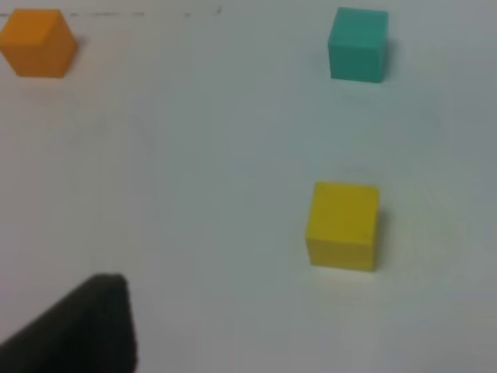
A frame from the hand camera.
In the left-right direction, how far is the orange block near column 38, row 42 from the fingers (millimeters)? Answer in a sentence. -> I need to move sideways to line up with the orange block near column 38, row 42, and the move is 203 millimeters to the left.
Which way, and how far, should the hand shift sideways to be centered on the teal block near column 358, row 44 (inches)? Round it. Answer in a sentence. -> Taken left-right from the claw, the teal block near column 358, row 44 is located 1 inch to the right.
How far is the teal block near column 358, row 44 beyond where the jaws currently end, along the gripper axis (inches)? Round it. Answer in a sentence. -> The axial distance from the jaws to the teal block near column 358, row 44 is 12 inches.
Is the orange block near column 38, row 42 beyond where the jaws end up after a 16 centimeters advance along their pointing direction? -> yes
